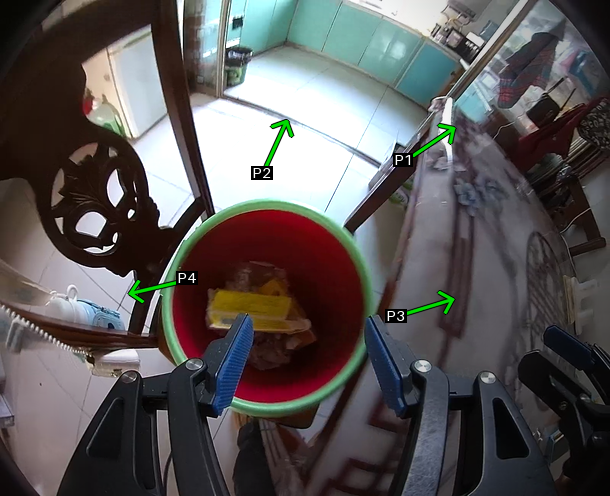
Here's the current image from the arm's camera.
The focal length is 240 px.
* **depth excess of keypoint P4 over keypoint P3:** 56.0 cm
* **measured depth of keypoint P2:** 128.3 cm
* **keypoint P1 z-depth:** 36.2 cm
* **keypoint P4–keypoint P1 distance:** 119.0 cm
